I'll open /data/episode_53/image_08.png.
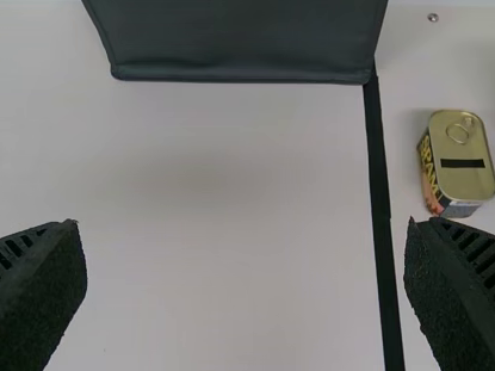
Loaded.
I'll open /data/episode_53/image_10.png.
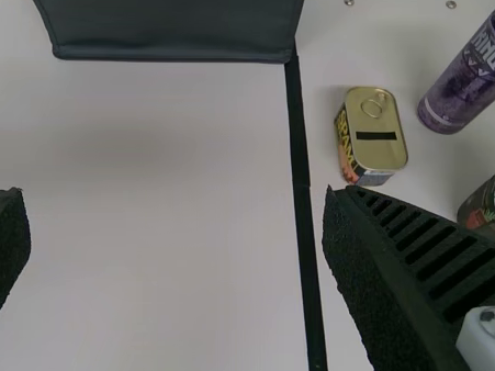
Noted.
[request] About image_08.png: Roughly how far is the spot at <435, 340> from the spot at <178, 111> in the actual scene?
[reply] Measured point to point, the spot at <435, 340> and the spot at <178, 111> are 18.4 inches apart.
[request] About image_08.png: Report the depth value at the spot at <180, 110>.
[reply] The spot at <180, 110> appears at a camera distance of 20.9 inches.
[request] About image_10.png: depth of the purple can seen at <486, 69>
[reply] Along the camera's viewing axis, the purple can seen at <486, 69> is 16.7 inches out.
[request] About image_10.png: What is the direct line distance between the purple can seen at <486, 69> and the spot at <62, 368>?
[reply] The purple can seen at <486, 69> and the spot at <62, 368> sit about 19.0 inches from each other.
